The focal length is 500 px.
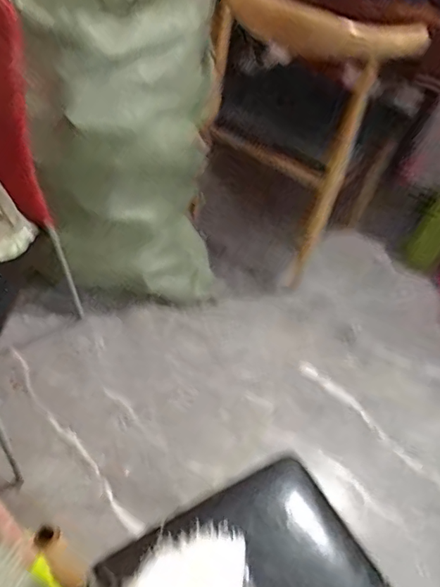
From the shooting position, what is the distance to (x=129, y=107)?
1192 mm

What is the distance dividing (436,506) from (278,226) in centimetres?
95.9

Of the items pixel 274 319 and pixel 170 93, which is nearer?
pixel 170 93

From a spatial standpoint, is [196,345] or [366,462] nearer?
[366,462]

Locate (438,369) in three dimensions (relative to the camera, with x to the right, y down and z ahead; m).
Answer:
(0.668, 0.244, 1.587)

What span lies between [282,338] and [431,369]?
461 mm

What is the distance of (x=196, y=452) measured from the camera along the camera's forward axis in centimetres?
131.7

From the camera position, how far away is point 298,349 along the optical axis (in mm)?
1616

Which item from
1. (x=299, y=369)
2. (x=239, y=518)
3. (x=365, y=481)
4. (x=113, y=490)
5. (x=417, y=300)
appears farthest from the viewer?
(x=417, y=300)

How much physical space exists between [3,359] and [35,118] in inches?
26.22

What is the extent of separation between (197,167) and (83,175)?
1.331ft

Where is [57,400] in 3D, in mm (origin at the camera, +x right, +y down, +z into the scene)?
(-460, 301, 1334)

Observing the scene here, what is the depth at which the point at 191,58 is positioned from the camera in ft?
4.022

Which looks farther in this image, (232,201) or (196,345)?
(232,201)

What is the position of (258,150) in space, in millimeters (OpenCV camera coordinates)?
(101, -396, 1500)

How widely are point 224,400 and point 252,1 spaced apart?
0.971 meters

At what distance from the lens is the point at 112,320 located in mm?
1546

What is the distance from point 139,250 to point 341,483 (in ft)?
2.741

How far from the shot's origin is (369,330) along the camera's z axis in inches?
65.50

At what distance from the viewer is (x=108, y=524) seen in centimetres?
113.6

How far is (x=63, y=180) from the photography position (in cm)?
118.6

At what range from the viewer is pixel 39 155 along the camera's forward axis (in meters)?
1.160

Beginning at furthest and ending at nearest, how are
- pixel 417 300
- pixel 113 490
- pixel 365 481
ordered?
pixel 417 300 → pixel 365 481 → pixel 113 490
